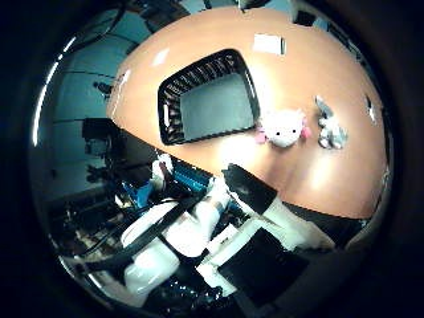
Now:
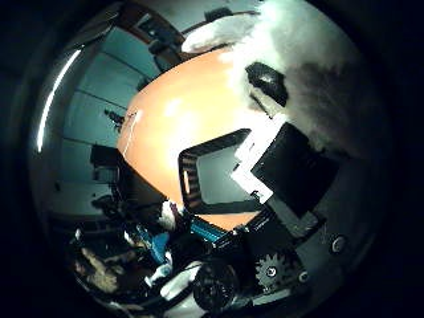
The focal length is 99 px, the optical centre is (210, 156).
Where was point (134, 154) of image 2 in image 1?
[122, 112]
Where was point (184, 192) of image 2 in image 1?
[163, 124]
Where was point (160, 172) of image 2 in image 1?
[145, 121]
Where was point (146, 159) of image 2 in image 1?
[132, 113]
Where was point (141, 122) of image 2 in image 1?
[129, 80]
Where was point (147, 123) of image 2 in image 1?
[135, 79]
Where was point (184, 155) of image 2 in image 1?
[166, 89]
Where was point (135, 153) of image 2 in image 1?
[123, 110]
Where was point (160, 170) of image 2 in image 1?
[145, 118]
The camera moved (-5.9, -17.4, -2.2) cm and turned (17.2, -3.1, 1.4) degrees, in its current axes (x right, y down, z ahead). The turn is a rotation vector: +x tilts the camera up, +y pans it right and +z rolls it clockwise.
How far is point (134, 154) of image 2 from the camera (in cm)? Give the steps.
In image 1: (122, 112)
Lens distortion: too large to triangulate
Estimated depth ≈ 102.5 cm
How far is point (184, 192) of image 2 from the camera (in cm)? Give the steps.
In image 1: (163, 124)
Lens distortion: too large to triangulate
Estimated depth ≈ 43.8 cm
